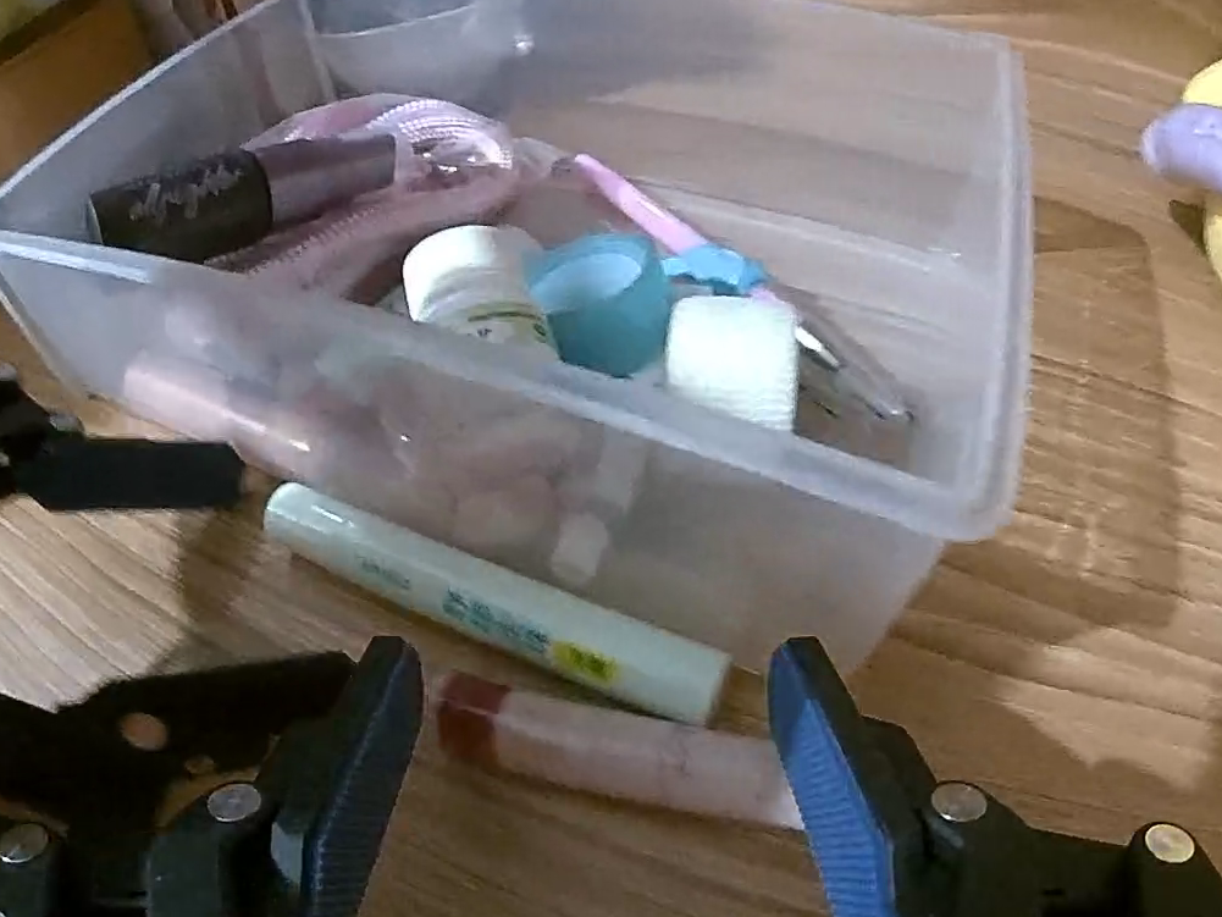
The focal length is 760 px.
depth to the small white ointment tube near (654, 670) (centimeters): 13
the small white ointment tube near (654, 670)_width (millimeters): 15
